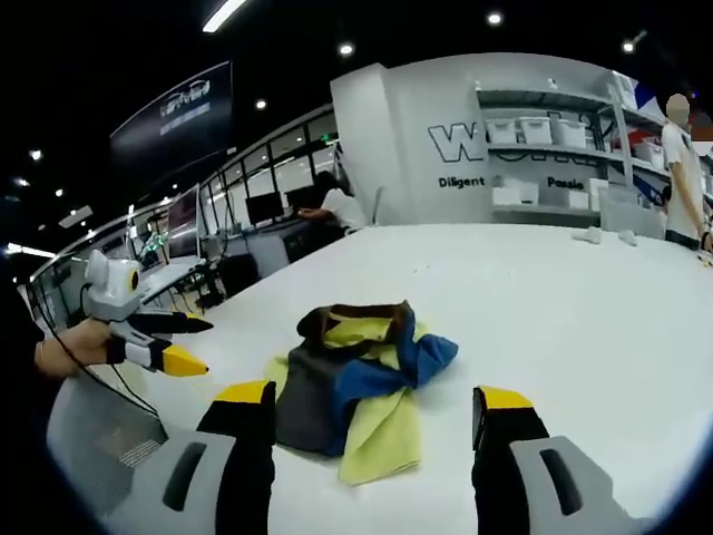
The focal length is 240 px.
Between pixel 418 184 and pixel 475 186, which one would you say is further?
pixel 418 184

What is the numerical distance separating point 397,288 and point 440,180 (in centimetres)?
237.5

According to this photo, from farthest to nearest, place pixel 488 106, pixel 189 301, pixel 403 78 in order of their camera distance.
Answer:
pixel 189 301
pixel 403 78
pixel 488 106

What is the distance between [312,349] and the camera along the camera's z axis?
12.19 inches

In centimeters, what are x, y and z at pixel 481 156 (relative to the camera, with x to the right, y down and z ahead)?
(122.5, -134.4, 211.6)

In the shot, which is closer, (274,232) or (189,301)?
(274,232)

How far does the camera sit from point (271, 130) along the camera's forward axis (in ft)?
11.22

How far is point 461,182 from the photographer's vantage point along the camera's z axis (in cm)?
234.3

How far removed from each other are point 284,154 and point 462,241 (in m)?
4.12

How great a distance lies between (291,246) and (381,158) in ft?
4.54

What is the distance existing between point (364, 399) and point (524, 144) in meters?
2.12

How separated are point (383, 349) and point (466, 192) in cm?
257.3

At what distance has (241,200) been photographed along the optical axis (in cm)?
462.8

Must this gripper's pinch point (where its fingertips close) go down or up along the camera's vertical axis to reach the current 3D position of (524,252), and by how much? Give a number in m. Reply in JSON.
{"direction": "up", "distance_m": 0.133}

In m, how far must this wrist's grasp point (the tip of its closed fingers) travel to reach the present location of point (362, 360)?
0.15

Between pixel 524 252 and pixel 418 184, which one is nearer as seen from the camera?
pixel 524 252

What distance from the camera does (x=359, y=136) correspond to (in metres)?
2.38

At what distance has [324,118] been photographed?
3114mm

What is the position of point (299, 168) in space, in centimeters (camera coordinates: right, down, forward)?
(-125.2, -195.7, 371.3)

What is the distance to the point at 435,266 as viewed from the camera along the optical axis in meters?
0.58

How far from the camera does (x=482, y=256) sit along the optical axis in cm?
59.8

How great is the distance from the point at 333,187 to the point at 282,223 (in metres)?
0.70

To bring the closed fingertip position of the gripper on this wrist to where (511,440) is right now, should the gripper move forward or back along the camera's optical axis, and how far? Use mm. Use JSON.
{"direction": "back", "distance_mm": 74}

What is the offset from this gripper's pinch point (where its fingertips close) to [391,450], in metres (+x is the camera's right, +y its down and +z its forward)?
(0.009, 0.105, 0.049)

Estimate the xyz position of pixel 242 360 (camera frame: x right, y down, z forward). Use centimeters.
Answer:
(-21.4, 13.7, 33.8)

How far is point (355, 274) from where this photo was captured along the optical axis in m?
0.62

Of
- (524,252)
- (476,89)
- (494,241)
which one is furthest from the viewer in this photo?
(476,89)
